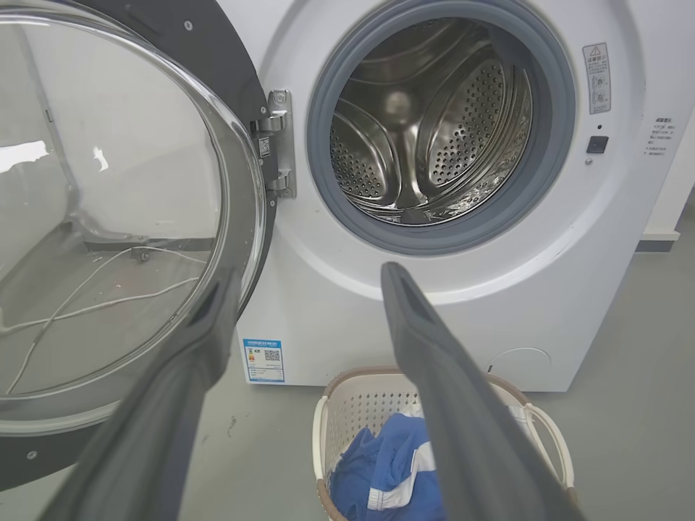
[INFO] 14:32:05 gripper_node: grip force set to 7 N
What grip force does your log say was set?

7 N

how far away is the spot at pixel <366, 265> from the camera in this shot

around 22.1 inches

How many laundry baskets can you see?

There is one laundry basket.

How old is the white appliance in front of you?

Can't tell from the photo.

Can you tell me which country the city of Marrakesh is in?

Marrakesh is in Morocco.

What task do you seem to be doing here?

I seem to be loading laundry from a basket into a washing machine.

Checking: how far is the machine at <517, 305> from my camera right now?

around 22.7 inches

